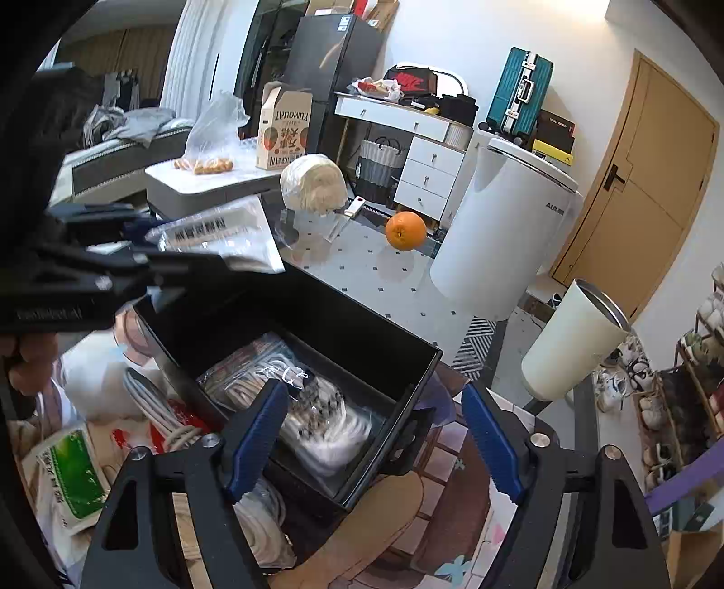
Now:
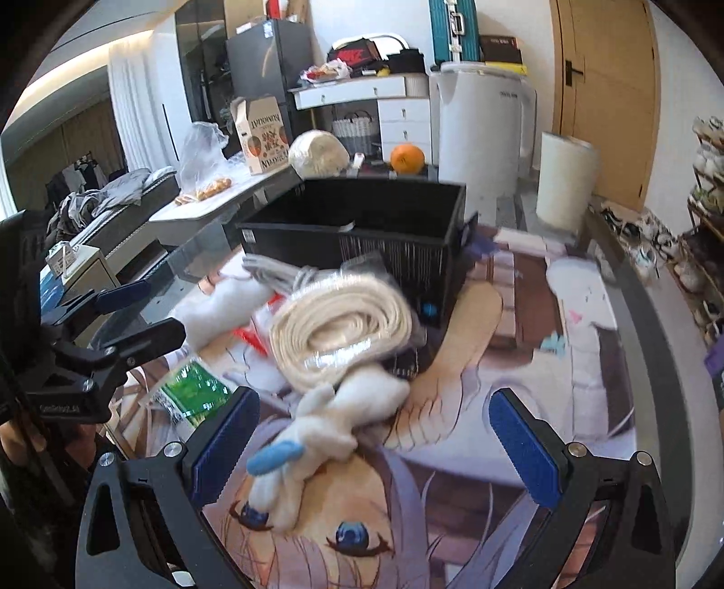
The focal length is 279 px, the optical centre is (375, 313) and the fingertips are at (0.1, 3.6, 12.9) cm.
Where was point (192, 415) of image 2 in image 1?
[71, 502]
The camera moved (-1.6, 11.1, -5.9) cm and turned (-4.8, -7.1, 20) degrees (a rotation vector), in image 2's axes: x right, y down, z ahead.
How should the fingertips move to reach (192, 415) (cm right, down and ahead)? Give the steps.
Match in image 1: (71, 502)
Lens distortion: too large to triangulate
Estimated depth ≈ 15.2 cm
Right of the camera ≈ -12.7 cm
Down from the camera ≈ 7.0 cm
From the fingertips = (right, down, depth) - fingertips = (-12.7, 7.0, 15.2) - (0.1, 3.6, 12.9) = (-12.8, 3.4, 2.3) cm
Between the fingers? no
